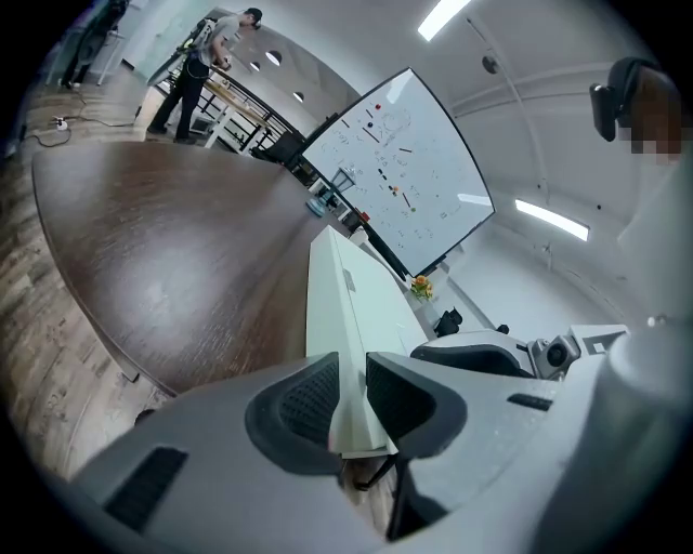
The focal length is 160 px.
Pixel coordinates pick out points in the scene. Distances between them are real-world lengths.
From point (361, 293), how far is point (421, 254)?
112.1 cm

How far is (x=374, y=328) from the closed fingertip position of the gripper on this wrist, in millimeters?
48

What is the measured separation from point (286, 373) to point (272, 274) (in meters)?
0.13

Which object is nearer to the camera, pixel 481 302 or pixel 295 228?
pixel 295 228

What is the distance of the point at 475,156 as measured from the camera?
2328 mm

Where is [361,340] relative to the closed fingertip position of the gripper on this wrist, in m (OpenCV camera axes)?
(0.002, 0.005, 0.026)

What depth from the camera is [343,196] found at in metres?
0.94

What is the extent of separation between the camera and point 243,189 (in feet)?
0.79

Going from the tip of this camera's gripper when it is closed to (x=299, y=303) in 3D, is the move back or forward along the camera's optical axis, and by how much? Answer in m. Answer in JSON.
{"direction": "forward", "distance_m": 0.072}

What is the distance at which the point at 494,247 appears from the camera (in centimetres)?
299.1

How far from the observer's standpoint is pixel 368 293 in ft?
0.67

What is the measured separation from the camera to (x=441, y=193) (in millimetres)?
940

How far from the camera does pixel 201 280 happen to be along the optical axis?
0.336 ft

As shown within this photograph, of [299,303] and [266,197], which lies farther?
[266,197]

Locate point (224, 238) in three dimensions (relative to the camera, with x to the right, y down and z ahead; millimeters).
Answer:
(-134, -37, 148)

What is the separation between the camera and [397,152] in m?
0.81

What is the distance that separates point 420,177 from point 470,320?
3.08 metres

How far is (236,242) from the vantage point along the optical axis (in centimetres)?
15.9

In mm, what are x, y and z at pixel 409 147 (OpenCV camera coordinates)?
(362, -751, 801)

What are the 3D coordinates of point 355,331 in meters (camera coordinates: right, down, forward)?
(0.006, 0.052, 0.139)

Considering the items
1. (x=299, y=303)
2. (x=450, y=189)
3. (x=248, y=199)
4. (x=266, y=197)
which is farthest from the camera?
(x=450, y=189)

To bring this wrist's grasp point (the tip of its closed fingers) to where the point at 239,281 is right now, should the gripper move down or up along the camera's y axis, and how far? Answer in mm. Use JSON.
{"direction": "up", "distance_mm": 45}

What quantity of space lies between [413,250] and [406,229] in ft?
0.55

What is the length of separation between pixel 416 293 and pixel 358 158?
0.81 meters

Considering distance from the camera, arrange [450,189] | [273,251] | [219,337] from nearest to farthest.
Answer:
[219,337]
[273,251]
[450,189]

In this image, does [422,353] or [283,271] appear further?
[283,271]

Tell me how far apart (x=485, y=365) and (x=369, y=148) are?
1.06 meters
